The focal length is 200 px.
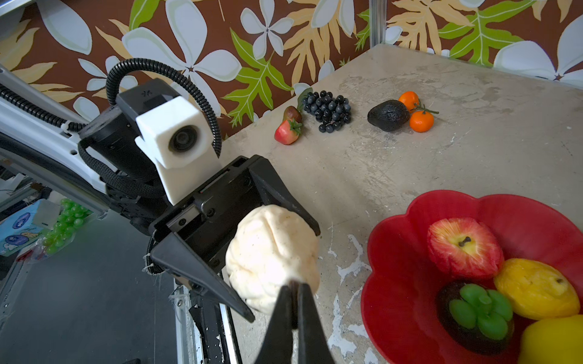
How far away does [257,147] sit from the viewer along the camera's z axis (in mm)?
560

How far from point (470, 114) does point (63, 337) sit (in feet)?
2.902

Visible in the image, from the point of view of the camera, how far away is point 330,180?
16.39 inches

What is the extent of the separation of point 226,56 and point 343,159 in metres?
0.414

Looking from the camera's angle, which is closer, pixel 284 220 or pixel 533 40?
pixel 284 220

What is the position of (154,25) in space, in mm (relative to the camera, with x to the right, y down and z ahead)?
(-305, -325, 455)

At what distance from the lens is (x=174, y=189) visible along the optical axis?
15.9 cm

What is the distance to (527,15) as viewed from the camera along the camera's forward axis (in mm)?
402

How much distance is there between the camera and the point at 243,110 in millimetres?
662

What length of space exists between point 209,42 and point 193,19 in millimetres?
53

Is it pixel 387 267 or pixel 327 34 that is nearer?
pixel 387 267

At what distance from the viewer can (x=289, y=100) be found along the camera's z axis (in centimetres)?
65.1

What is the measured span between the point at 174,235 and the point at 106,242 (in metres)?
0.535

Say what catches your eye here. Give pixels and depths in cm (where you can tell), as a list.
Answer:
- green-topped dark fruit (479, 309): 19.4 cm
- lemons (536, 286)
- apple (463, 244): 22.4 cm

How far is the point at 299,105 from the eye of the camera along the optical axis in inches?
22.28

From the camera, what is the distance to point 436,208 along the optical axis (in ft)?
0.924

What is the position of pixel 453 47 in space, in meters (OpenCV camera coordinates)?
(0.433, -0.335, 0.545)

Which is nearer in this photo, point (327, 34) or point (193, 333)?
point (193, 333)
